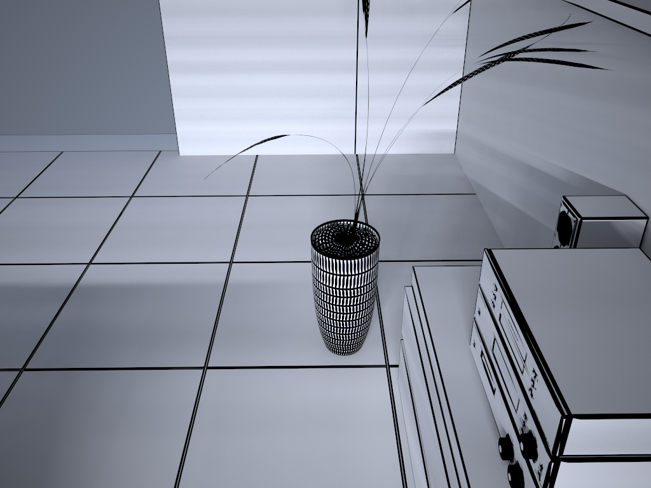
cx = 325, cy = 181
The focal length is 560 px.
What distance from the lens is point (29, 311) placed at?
211 centimetres

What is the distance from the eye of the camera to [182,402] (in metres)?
1.73

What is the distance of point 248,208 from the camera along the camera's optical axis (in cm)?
281

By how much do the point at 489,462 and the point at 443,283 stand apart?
1.79 ft

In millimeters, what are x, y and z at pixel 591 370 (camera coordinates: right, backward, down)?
(414, -872, 293)

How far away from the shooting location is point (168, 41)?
10.1ft

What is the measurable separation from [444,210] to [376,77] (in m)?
0.89

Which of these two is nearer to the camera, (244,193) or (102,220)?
(102,220)

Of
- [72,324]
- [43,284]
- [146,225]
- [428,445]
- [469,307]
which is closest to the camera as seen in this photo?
[428,445]

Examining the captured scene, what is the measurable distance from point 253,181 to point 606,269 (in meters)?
2.20

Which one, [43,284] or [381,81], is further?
[381,81]

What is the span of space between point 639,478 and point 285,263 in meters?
1.67

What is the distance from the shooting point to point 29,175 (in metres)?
3.15

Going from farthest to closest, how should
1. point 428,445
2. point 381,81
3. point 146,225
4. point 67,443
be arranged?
1. point 381,81
2. point 146,225
3. point 67,443
4. point 428,445

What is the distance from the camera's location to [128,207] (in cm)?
282

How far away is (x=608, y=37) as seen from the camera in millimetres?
1577

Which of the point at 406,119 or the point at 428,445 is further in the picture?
the point at 406,119

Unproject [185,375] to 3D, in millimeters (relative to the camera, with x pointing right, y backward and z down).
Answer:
(-454, -1823, 632)

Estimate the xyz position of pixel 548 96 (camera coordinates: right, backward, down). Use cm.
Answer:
(79, -199, -30)

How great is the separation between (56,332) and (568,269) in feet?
5.72

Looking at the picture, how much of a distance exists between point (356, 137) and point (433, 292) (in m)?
1.95

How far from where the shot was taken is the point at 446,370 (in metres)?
1.24

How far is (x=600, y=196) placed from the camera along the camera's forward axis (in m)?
1.47
